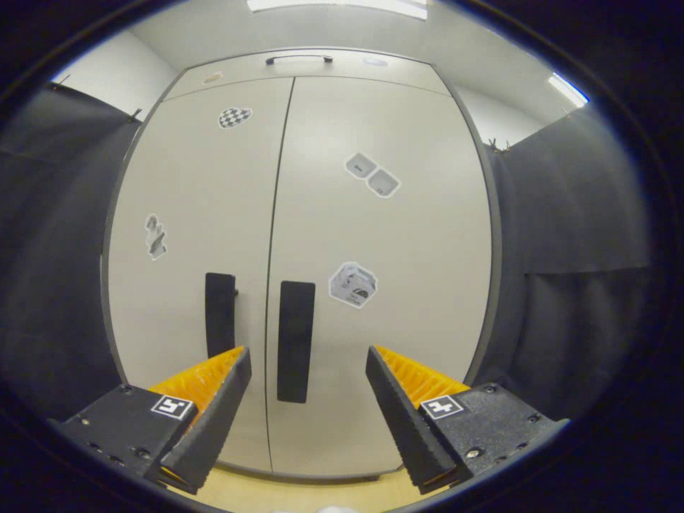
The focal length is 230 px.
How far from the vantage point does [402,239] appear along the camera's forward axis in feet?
0.75

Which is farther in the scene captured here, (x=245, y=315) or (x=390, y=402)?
(x=245, y=315)

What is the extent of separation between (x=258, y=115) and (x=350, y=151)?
134mm

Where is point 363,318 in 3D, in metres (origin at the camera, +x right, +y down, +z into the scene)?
(0.023, 0.071, 0.221)

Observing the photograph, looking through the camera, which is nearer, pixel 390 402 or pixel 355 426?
pixel 390 402

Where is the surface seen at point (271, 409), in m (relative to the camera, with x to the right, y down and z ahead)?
(-0.076, 0.210, 0.206)

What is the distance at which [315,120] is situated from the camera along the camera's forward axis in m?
0.23

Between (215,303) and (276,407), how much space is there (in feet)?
0.55

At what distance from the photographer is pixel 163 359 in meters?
0.20

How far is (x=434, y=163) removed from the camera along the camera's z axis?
9.29 inches

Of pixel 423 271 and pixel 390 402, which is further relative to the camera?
pixel 423 271

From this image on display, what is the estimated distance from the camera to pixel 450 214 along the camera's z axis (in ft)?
0.77

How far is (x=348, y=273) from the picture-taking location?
222 mm

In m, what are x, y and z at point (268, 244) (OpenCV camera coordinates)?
(-0.072, -0.014, 0.216)

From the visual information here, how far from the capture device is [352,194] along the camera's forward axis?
22.6cm

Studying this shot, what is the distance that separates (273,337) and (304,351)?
0.04m

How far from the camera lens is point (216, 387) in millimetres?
83

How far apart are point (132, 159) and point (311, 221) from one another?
0.32 metres

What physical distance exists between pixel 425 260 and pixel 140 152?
1.446 ft

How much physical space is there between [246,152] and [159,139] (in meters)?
0.17

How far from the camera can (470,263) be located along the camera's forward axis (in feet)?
0.76
